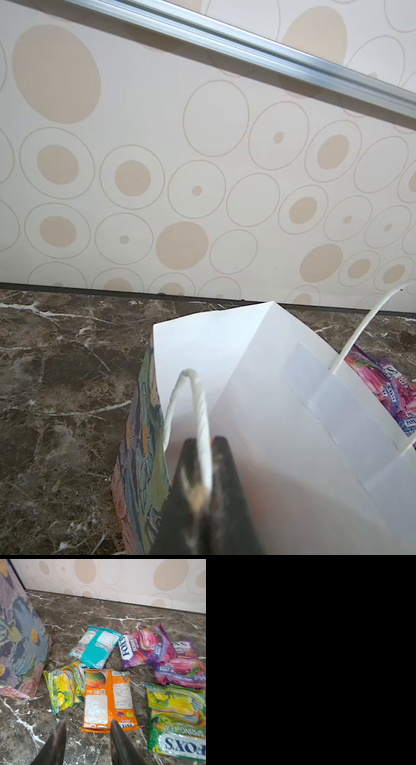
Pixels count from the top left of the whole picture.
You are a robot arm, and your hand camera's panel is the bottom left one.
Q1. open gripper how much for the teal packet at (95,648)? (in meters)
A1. The teal packet at (95,648): about 0.112 m.

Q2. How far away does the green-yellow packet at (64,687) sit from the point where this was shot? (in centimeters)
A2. Approximately 31.4 cm.

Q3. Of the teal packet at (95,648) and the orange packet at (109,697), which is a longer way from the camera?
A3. The teal packet, I'd say.

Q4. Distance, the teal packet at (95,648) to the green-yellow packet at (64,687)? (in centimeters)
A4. The distance is about 14.9 cm.

